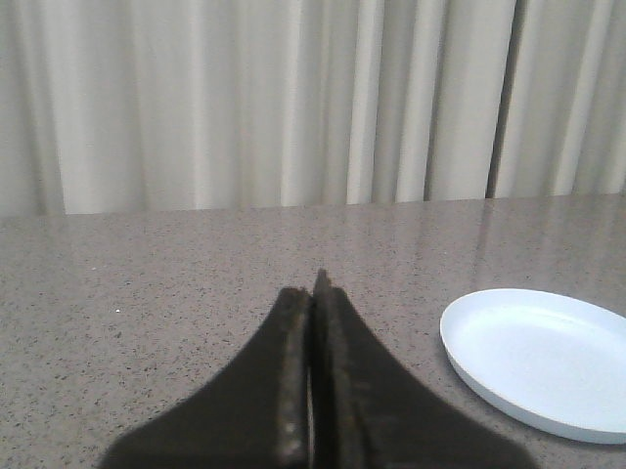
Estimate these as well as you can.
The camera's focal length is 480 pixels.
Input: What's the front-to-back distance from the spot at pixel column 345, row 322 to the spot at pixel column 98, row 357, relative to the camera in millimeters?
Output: Roughly 296 mm.
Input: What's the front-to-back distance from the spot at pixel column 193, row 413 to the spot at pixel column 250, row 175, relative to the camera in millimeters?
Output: Roughly 689 mm.
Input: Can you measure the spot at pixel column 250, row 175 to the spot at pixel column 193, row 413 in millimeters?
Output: About 699 mm, straight-line.
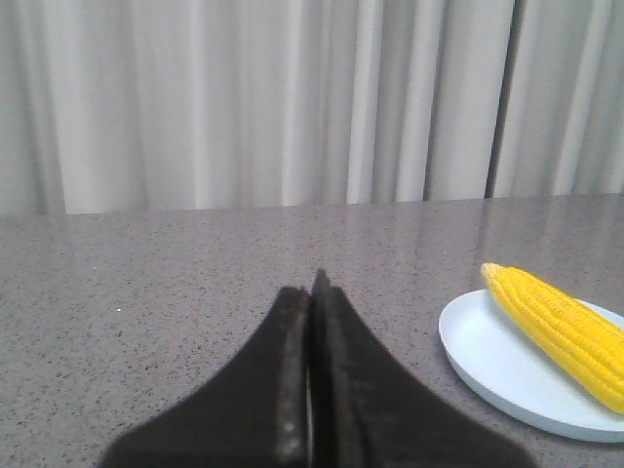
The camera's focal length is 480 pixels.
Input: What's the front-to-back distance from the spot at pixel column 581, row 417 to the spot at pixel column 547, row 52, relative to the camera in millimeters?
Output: Roughly 434 mm.
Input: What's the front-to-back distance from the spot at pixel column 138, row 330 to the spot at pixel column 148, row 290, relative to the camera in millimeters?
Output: Roughly 68 mm.
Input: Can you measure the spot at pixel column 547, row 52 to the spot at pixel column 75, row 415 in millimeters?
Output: About 802 mm, straight-line.
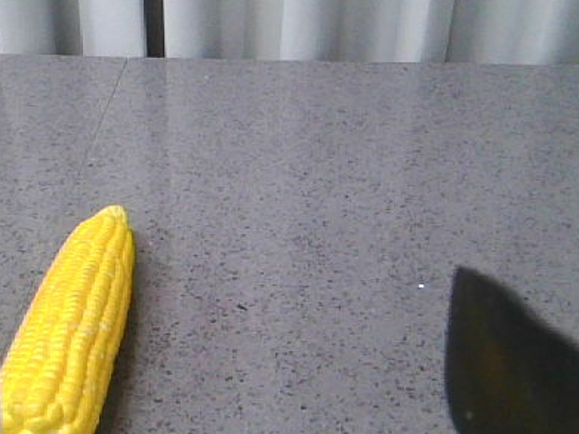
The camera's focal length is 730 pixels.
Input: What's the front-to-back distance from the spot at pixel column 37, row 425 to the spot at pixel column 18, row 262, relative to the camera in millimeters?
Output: Roughly 146 mm.
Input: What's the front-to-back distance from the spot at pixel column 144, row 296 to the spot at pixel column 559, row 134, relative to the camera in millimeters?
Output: Roughly 191 mm.
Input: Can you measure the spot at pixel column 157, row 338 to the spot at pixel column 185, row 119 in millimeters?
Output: About 257 mm, straight-line.
